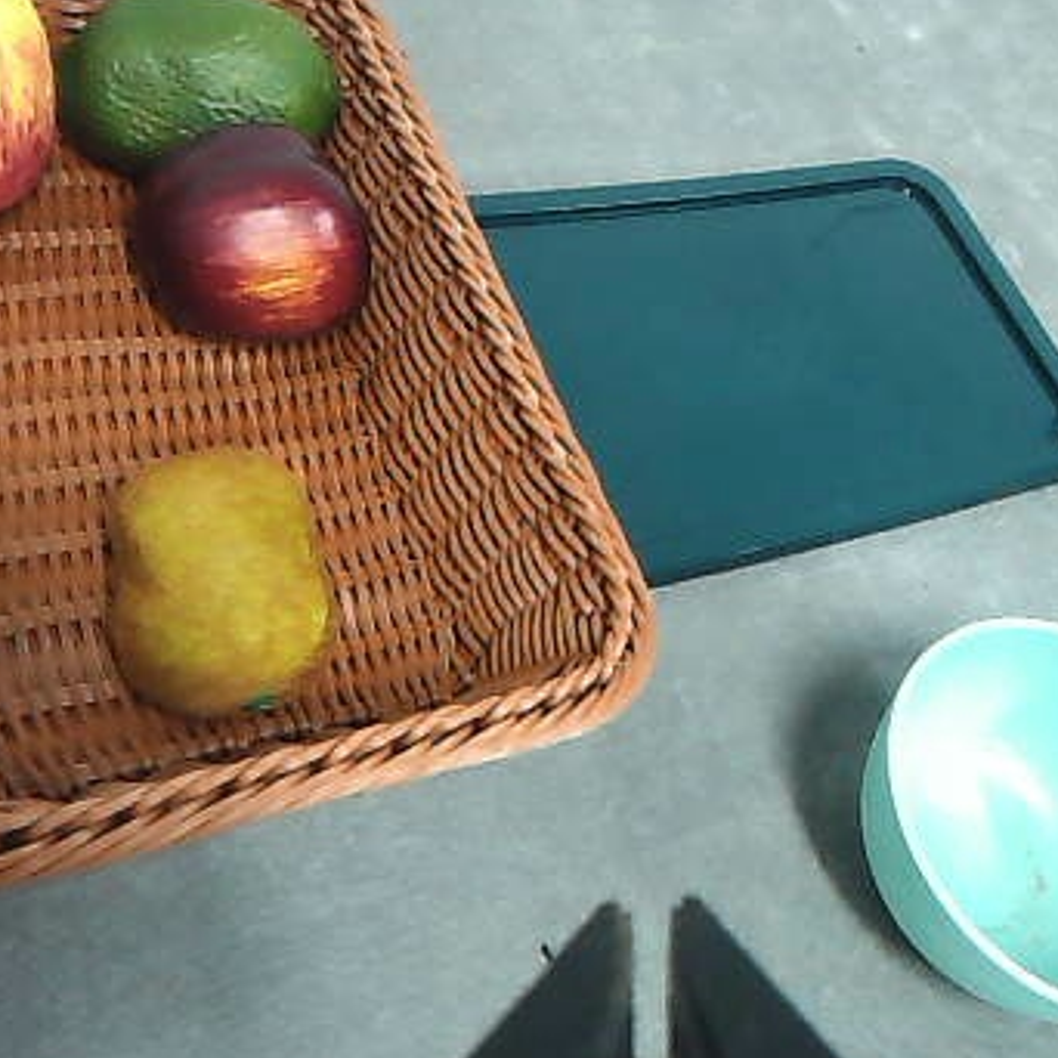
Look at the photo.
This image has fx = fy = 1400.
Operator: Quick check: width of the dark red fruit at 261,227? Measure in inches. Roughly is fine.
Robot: 3 in
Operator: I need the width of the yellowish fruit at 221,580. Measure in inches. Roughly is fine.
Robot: 2 in
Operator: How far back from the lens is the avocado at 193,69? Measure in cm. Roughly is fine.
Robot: 41 cm
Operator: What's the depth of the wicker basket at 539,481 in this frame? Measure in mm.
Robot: 385 mm
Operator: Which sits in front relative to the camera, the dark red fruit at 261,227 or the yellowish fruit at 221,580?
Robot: The yellowish fruit
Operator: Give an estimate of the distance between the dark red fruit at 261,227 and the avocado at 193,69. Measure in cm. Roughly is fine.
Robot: 6 cm
